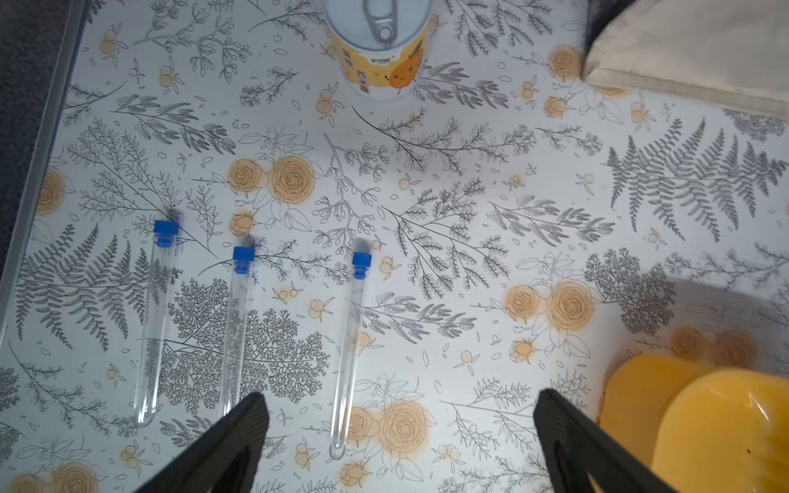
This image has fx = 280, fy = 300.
**does the test tube at [165, 228] fall within 100 mm of gripper tips
Write 1 for yes and 0 for no.**
0

**In gripper-forward terms, how far away is the outer tube at [349, 353] from the tips (mm)?**
The outer tube at [349, 353]: 106 mm.

**Which direction and how far sideways to align the fingertips with the outer tube at [349, 353] (mm)?**
Around 41 mm left.

